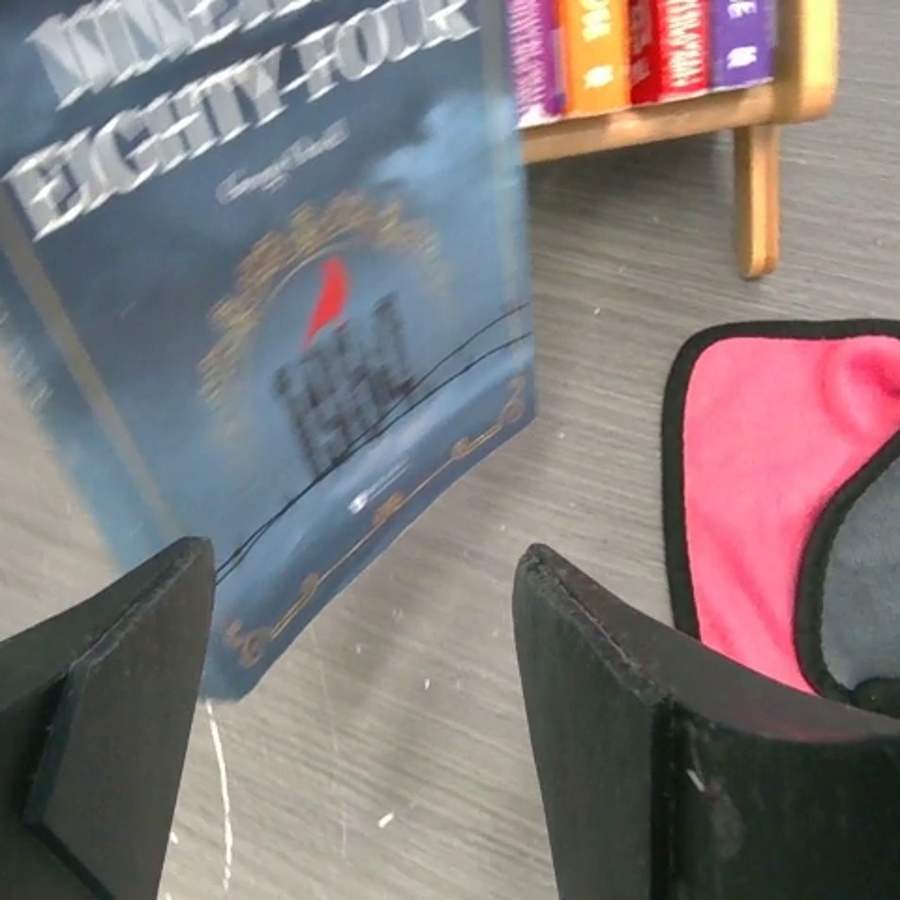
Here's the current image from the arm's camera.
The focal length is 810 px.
Input: Work out how far left or right the purple book located at column 739, row 51 is from the claw. Roughly is fine. Tell me briefly.
Output: About 14 cm to the right, I think.
Input: how much further does the gripper need to advance to be level with the orange book located at column 585, row 92
Roughly is fine. Tell me briefly.
Output: Around 22 cm forward.
Input: how far left-right is the shelf leg located at column 756, row 141 relative to the hand
Roughly is fine. Tell me briefly.
Output: Close to 17 cm to the right.
Input: if the hand moves 9 cm straight ahead, does it still fall short of the purple book located at column 739, row 51
Yes or no?
Output: yes
Input: Where's the orange book located at column 585, row 92 relative to the claw, left or right? Tell me briefly.
Output: My answer: right.
Input: Estimate how much forward motion is left before the fingertips draw even with the shelf leg located at column 756, row 141. Roughly is fine. Tell me briefly.
Output: About 25 cm along the axis.
